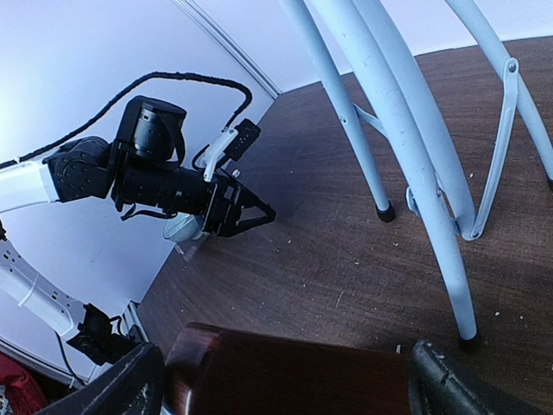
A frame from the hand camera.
What distance separates the spot at pixel [395, 376] from the camera?
=> 124 mm.
Tell me which of the spot at pixel [340, 264] and the spot at pixel [328, 136] sits nearer to the lens.
=> The spot at pixel [340, 264].
Can you tell how far the spot at pixel [317, 33] is from the camera?
=> 149 mm.
In this picture, how far from the camera is the spot at pixel [246, 47]?
=> 745 mm.
Which has the larger depth value, the spot at pixel [45, 140] or the spot at pixel [251, 305]?
=> The spot at pixel [45, 140].
need distance the spot at pixel [395, 376] to the spot at pixel [340, 264]
=> 203 mm.
